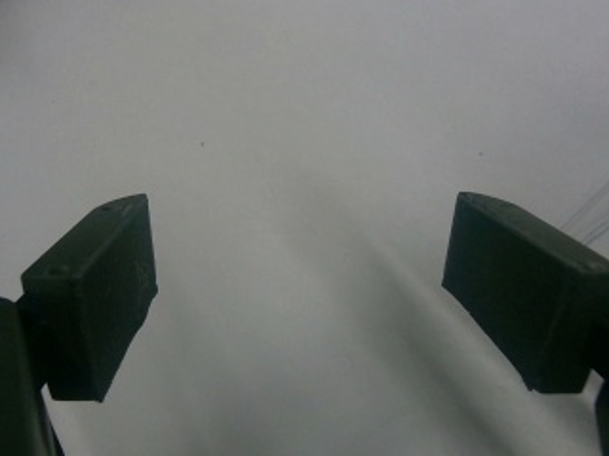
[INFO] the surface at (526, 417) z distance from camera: 124 millimetres
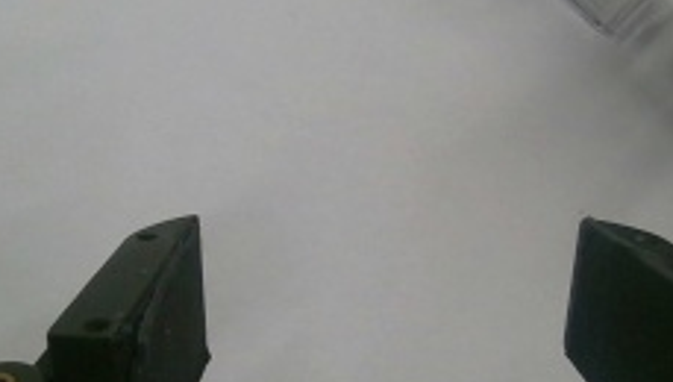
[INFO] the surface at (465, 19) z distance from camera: 305 millimetres
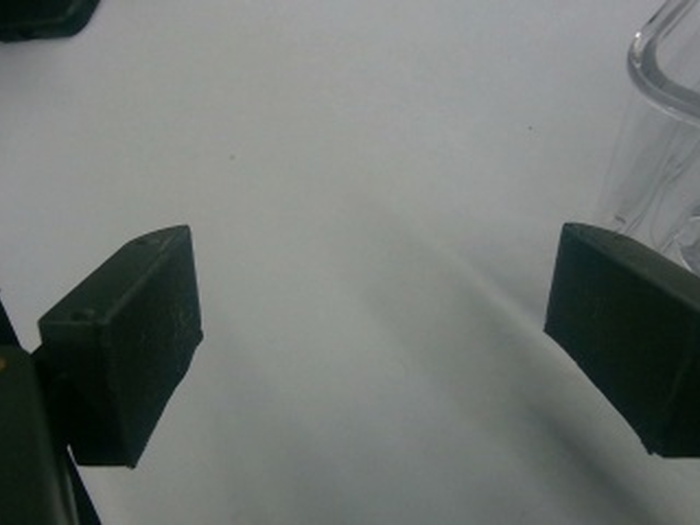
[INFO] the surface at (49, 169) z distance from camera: 224 millimetres
